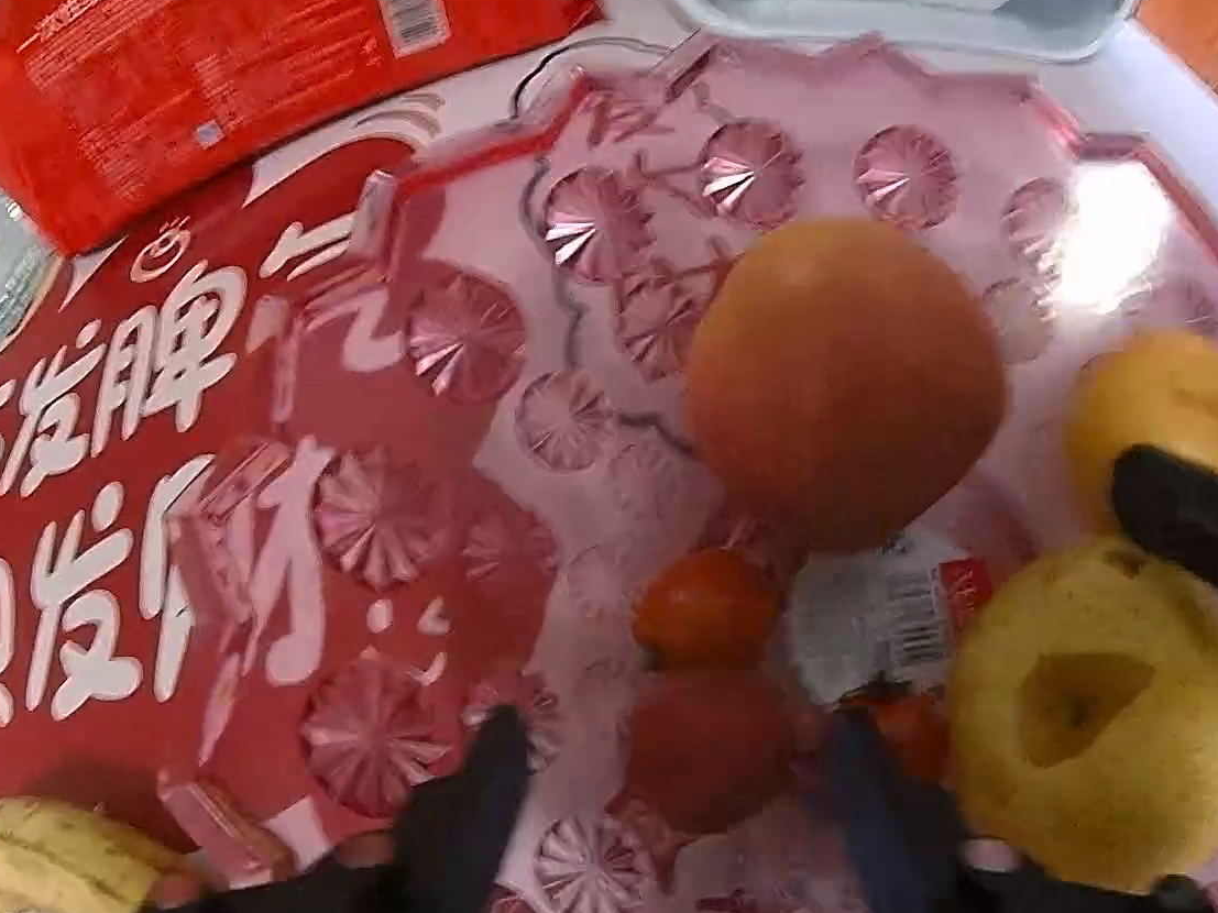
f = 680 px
Splitting the image down the middle, would the left piece hold more or less of the orange-yellow fruit @ (848,391) than the right piece? Answer: less
If a slot were just wide enough for the orange-yellow fruit @ (848,391) to pass through, could the brown round fruit @ (708,738) pass through it too? Answer: yes
